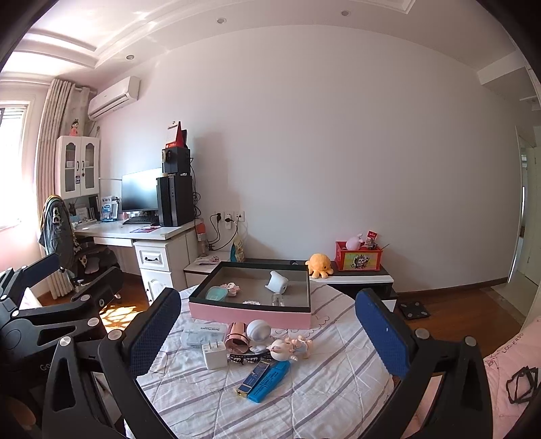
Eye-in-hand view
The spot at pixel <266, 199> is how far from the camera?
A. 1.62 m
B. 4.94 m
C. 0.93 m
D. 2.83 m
A. 1.62 m
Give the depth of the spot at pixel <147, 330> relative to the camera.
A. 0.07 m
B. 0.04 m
A. 0.07 m
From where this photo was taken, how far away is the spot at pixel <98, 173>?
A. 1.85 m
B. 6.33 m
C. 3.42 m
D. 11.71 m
A. 1.85 m
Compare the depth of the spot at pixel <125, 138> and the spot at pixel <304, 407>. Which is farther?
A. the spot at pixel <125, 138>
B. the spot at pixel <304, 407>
A. the spot at pixel <125, 138>
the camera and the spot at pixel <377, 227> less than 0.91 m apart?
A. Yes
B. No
B. No
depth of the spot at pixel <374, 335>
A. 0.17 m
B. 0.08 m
B. 0.08 m
